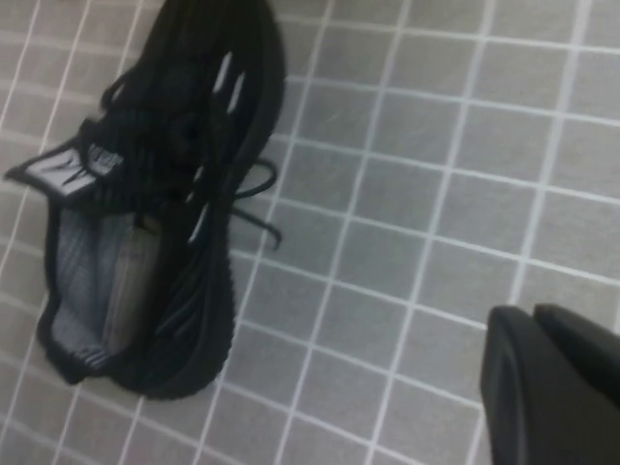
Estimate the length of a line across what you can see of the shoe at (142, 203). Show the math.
Physical size ≈ 23.4 cm
Edges: (138, 393), (147, 38)
Apparent size = √((147 − 138)² + (393 − 38)²) = 355 px
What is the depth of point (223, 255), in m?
0.347
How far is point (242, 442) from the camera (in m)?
0.340
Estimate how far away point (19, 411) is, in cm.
39.9
